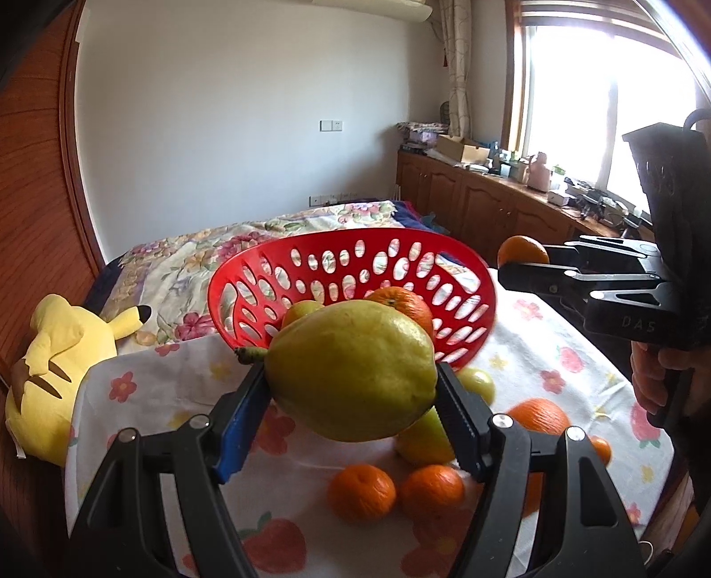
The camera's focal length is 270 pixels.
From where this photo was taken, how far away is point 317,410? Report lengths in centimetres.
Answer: Somewhere near 8.6 cm.
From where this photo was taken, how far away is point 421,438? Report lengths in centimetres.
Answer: Somewhere near 16.8 cm.
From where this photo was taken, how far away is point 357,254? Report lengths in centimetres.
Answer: Somewhere near 33.9 cm.
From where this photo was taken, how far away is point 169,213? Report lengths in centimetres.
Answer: Somewhere near 160.2 cm.
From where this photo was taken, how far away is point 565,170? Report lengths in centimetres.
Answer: Somewhere near 110.5 cm.
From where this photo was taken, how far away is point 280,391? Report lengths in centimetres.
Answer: Somewhere near 9.3 cm.
